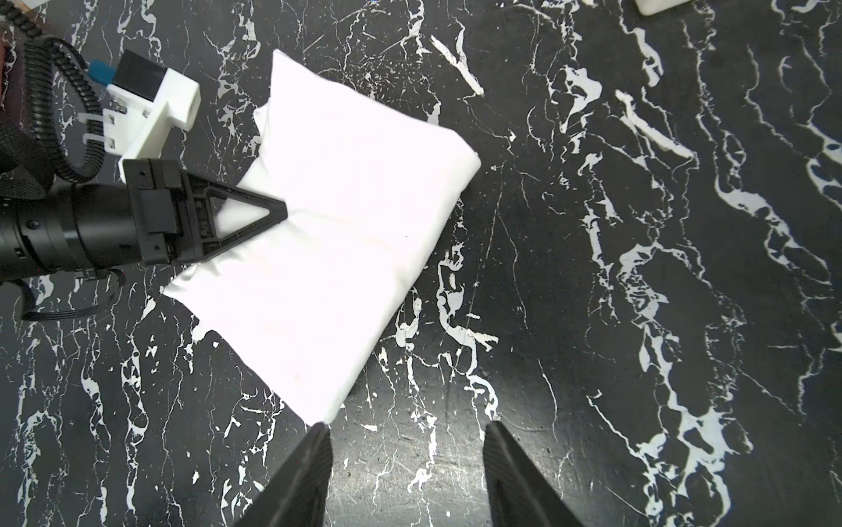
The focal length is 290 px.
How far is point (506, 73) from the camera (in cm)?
26.5
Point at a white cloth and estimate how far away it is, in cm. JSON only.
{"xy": [302, 295], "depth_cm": 25.9}
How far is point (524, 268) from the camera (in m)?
0.24
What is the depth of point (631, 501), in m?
0.20
